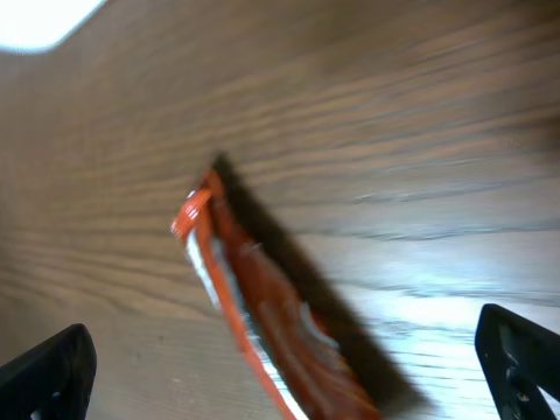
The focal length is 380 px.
- camera-to-point at x=237, y=252 minus camera-to-point at x=354, y=75 in centimeters? Digits only.
= 3.0
- Can you tell how far the point at x=107, y=195 is from the camera in centimeters? Digits only.
= 24.2
- how about the point at x=545, y=64, is it farther than 6 centimeters from the camera
Yes or no?
= yes
- Is the point at x=463, y=352 less than 7 centimeters from the camera? Yes or no?
= no
- Find the distance between the point at x=264, y=309 and the camera. I need it in centimeters. Digits only.
= 17.0
- distance from camera to the point at x=78, y=302 in centimeters? Digits only.
= 30.4
- What's the length of the vector from the point at x=237, y=252 to the point at x=107, y=195 in centimeters? Digits only.
= 11.7
